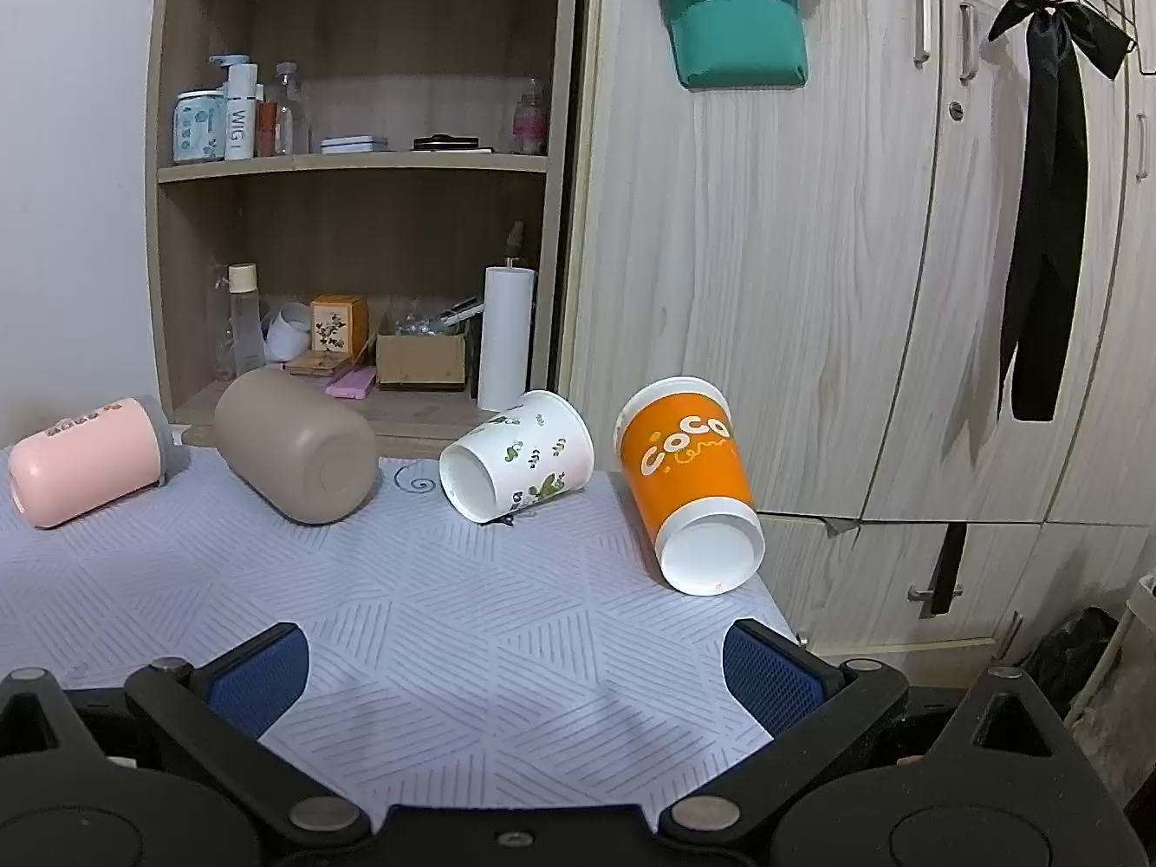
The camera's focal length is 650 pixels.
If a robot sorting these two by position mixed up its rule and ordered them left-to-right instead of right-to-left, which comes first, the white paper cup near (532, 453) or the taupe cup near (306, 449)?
The taupe cup.
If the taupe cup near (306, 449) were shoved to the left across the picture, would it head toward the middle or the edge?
The edge.
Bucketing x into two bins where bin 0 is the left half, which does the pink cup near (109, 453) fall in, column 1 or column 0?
Column 0.
